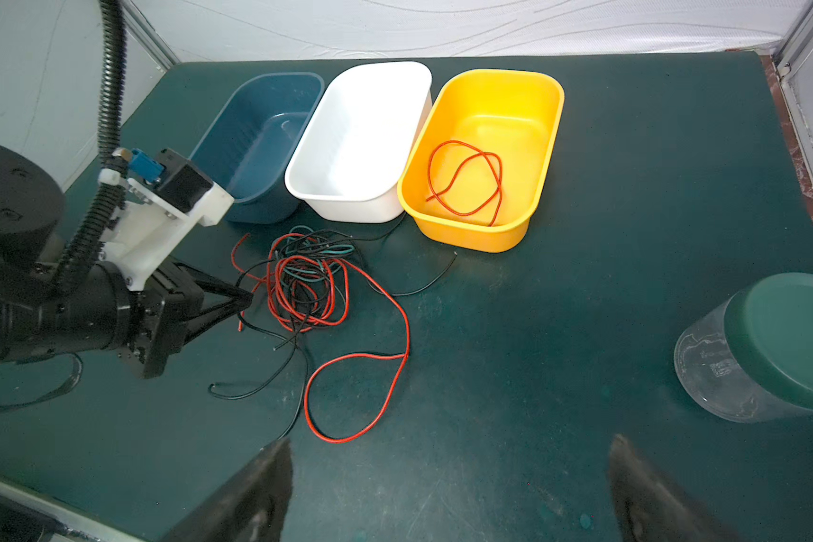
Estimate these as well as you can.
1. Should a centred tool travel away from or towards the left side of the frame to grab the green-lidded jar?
away from
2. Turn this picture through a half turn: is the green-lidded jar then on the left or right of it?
left
